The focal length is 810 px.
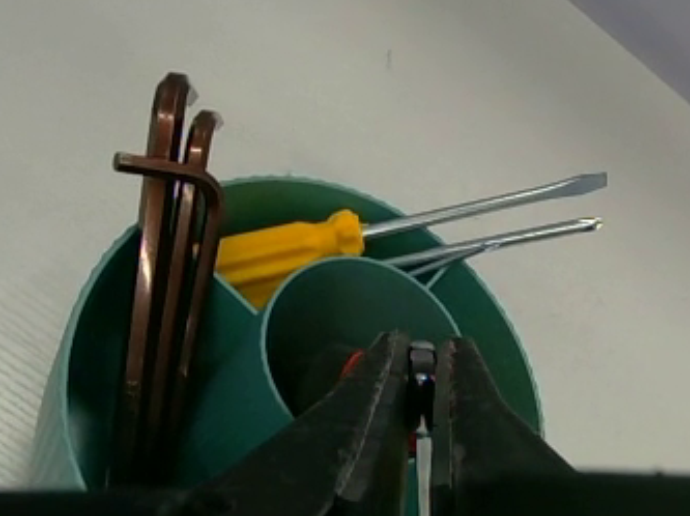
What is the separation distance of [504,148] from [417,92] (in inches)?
2.34

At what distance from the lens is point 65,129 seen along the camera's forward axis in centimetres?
35.2

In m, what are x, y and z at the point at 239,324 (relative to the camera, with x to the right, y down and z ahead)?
(-0.028, 0.018, 0.228)

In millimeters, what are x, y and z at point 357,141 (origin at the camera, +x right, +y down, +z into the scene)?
(7, -59, 417)

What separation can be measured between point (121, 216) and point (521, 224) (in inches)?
8.17

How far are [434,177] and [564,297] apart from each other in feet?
0.309

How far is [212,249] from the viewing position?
8.71 inches

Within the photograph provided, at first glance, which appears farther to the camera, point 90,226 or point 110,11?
point 110,11

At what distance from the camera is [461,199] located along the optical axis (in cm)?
42.6

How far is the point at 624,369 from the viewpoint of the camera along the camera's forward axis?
412mm

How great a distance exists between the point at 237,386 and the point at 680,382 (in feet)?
0.978

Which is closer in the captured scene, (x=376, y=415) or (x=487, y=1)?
(x=376, y=415)

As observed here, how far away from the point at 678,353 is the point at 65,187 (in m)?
0.323

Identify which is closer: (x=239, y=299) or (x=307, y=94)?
(x=239, y=299)

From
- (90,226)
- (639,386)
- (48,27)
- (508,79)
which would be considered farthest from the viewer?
(508,79)

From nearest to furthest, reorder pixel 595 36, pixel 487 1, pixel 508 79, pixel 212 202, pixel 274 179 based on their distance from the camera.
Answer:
pixel 212 202 < pixel 274 179 < pixel 508 79 < pixel 487 1 < pixel 595 36

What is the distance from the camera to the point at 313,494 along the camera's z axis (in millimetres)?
78

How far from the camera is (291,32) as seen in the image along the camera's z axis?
0.437 meters

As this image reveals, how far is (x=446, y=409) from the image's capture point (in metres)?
0.106

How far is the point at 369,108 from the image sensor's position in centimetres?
43.2

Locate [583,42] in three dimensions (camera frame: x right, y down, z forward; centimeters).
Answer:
(16.8, -15.2, 55.6)

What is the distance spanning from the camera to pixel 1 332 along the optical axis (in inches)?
11.78

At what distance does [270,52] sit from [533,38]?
20.0 centimetres
